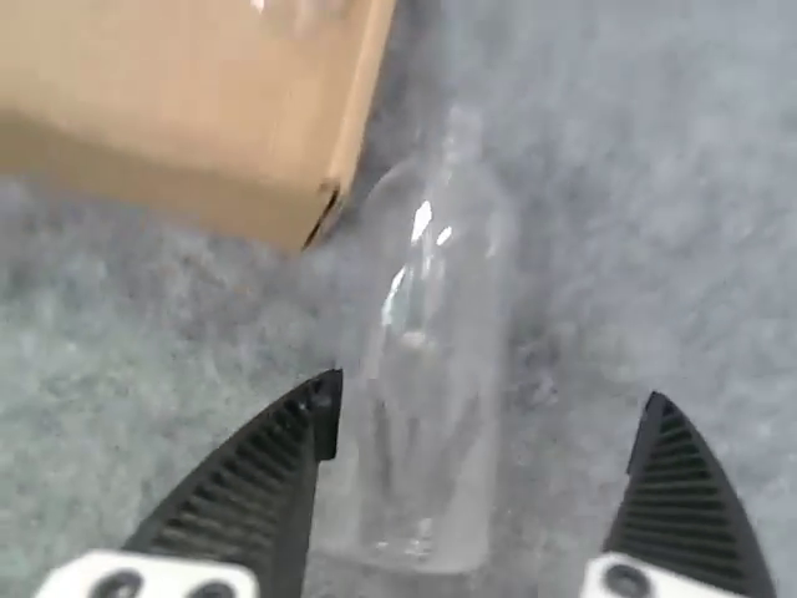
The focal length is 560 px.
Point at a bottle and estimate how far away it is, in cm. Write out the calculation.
Location: (405, 501)
Endpoints: (398, 569), (439, 151)
Size in pixels = √((439 - 398)² + (569 - 151)²) = 420 px
Physical size ≈ 12.5 cm
Depth = focal length · physical size / size in pixels = 560 · 12.5 / 420 = 16.7 cm
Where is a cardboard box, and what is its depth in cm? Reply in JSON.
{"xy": [208, 117], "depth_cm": 15.8}
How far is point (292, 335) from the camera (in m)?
0.158
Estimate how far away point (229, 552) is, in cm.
8.1
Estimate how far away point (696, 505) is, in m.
0.091
